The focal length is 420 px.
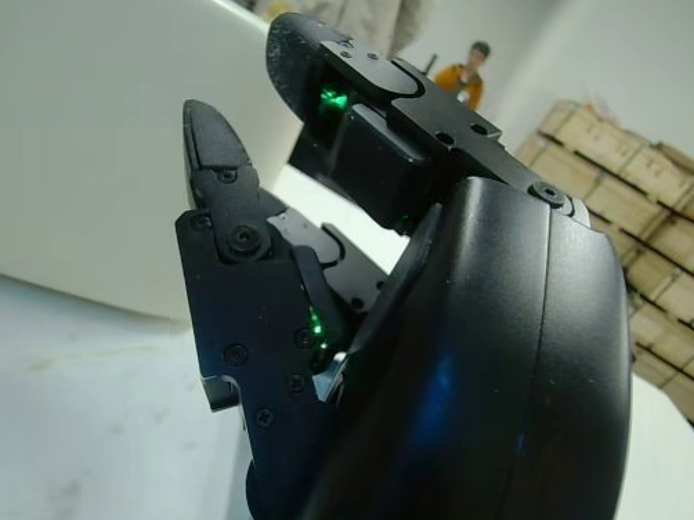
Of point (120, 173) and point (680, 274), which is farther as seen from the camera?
point (680, 274)

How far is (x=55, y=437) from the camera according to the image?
6.03 inches

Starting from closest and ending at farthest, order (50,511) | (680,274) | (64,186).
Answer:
(50,511), (64,186), (680,274)

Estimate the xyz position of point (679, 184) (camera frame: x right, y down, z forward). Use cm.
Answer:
(245.6, -55.5, 315.1)

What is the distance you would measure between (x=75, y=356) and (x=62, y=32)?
5.32 inches

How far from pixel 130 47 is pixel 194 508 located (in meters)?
0.183

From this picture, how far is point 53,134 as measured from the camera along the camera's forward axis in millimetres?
172

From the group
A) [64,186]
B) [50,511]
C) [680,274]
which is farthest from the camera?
[680,274]

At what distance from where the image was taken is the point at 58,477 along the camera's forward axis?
0.142 metres

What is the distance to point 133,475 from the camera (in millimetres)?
157

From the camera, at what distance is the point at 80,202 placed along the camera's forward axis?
18.8 cm

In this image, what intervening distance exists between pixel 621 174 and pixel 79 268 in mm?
3888

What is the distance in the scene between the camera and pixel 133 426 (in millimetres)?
173

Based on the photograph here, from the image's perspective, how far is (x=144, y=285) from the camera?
21.5 cm

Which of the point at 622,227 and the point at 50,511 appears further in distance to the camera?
the point at 622,227

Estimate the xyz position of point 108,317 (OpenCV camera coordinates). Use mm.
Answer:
(-126, 30, 214)

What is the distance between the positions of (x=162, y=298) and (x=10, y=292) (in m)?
0.069

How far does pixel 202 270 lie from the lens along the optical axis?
79 mm

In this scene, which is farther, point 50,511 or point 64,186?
point 64,186

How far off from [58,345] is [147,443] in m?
0.064

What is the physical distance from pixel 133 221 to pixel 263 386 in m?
0.161

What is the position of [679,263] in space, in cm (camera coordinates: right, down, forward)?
(237.7, 2.7, 303.5)

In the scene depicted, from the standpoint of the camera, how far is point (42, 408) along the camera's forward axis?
159mm
